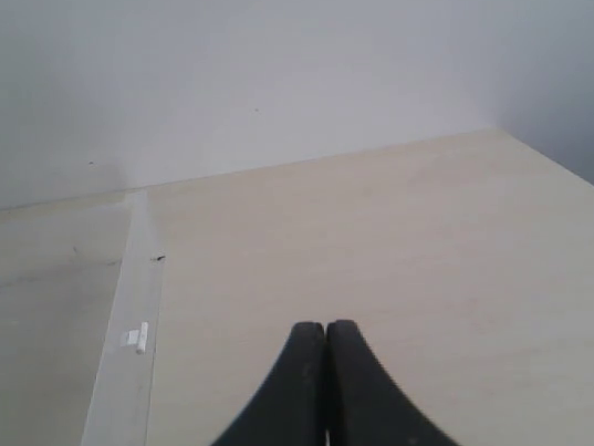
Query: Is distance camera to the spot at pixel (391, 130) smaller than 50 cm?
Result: no
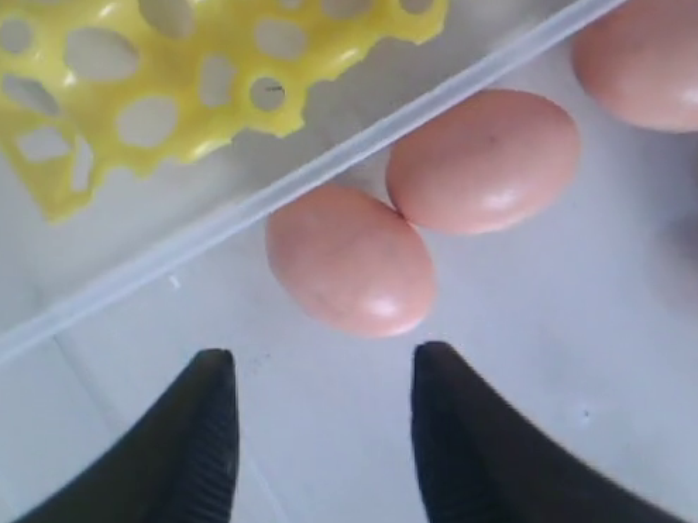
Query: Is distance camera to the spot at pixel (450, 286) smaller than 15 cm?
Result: no
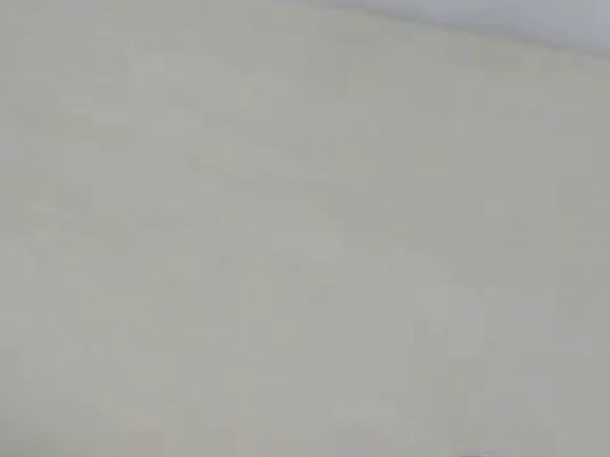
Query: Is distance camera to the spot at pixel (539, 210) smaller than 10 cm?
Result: no
